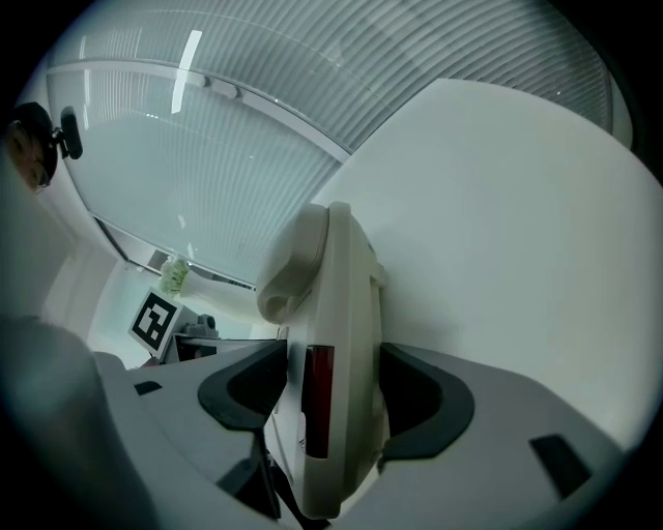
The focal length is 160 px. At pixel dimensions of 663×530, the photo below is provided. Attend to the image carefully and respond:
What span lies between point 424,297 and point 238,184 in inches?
22.51

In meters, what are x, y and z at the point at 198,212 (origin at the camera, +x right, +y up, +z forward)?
(-0.561, 0.217, 0.521)

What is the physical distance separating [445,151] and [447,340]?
0.569 ft

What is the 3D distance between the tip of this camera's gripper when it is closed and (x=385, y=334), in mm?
52

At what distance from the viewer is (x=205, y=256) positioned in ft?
2.575

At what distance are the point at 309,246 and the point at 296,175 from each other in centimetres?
42.1

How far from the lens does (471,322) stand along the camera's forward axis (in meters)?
0.071

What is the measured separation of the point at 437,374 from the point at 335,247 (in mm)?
82

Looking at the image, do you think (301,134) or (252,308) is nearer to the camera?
(301,134)

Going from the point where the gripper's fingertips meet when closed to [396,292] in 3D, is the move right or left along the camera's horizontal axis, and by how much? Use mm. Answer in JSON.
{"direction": "right", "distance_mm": 60}

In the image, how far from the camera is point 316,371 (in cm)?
6.2

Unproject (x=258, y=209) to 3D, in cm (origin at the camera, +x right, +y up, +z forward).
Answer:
(-26.7, 19.8, 51.9)

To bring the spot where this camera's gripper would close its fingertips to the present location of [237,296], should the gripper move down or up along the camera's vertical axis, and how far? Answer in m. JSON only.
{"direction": "down", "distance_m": 0.032}

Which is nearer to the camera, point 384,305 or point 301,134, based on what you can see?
point 384,305

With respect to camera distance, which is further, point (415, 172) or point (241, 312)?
point (241, 312)

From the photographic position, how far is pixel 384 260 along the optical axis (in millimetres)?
148

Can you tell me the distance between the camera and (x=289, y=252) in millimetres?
89

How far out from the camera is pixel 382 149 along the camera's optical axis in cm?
21.8

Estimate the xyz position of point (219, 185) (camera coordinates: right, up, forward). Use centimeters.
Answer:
(-38.4, 26.6, 43.0)

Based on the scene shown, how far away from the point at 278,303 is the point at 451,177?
0.626 ft

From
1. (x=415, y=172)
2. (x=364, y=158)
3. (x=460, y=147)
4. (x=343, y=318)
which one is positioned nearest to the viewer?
(x=343, y=318)

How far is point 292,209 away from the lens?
0.516 meters

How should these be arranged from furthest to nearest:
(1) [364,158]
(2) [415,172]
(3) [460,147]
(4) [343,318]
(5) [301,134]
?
(5) [301,134]
(1) [364,158]
(2) [415,172]
(3) [460,147]
(4) [343,318]

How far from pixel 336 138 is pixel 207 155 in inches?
15.14

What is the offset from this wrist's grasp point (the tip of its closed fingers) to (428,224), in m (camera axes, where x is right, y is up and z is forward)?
(0.088, 0.087, 0.012)

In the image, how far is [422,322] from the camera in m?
0.097

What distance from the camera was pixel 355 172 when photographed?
10.63 inches
